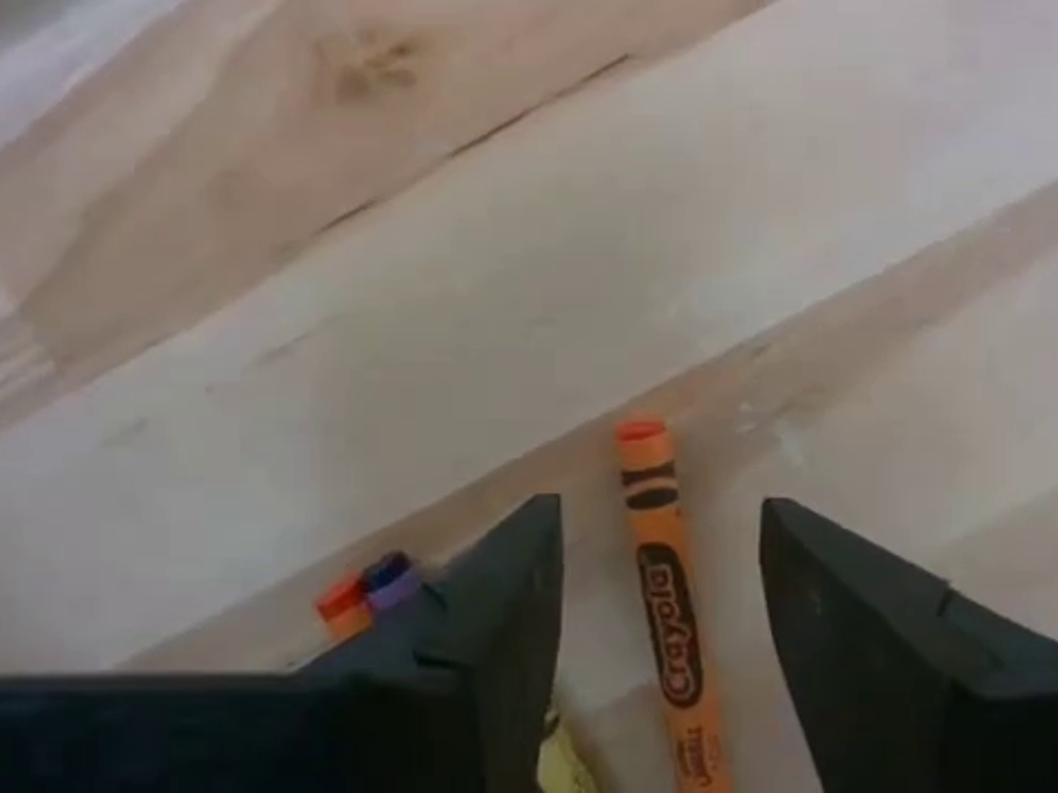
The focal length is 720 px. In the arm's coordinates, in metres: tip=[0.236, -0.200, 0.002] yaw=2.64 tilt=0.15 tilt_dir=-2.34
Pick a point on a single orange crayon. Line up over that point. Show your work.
Single orange crayon: at (664, 624)
Where the gripper would land: (663, 522)
Gap right in the image ≈ 0.000 m
Gap up in the image ≈ -0.017 m
Image right, in the arm's axes = (cos(yaw), sin(yaw)) = (cos(2.64), sin(2.64)) = (-0.877, 0.481)
Image up, in the arm's axes = (-sin(yaw), cos(yaw)) = (-0.481, -0.877)
Move = gap right × image right + gap up × image up = 0.000 × (-0.877, 0.481) + (-0.017) × (-0.481, -0.877) = (0.008, 0.015) m
Target = tip + move = (0.236, -0.200) + (0.008, 0.015) = (0.244, -0.185) m
Distance to move = √(0.008² + 0.015²) = 0.017 m
Lined up before the move (within 0.02 m)? 0.017 < 0.02, so yes
